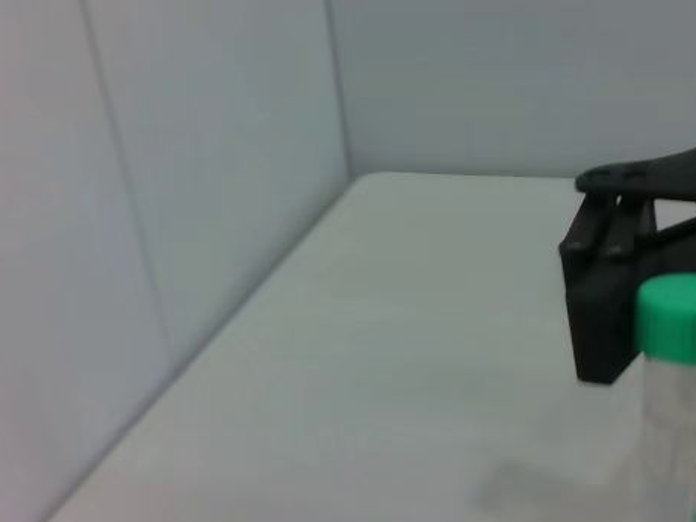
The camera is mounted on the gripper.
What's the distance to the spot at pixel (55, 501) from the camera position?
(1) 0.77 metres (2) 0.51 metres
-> (2) 0.51 metres
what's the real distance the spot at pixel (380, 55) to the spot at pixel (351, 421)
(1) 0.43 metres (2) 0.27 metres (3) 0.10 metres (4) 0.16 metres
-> (1) 0.43 metres
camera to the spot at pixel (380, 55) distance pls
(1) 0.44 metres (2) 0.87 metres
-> (2) 0.87 metres
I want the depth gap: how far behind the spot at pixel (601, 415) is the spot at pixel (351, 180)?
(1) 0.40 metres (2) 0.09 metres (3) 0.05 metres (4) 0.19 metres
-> (1) 0.40 metres
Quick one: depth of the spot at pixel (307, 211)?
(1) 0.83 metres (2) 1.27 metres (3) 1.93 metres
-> (1) 0.83 metres
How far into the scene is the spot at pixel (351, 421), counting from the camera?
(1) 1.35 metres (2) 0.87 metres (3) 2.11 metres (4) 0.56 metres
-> (4) 0.56 metres
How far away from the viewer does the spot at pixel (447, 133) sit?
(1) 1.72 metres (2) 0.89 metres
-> (2) 0.89 metres
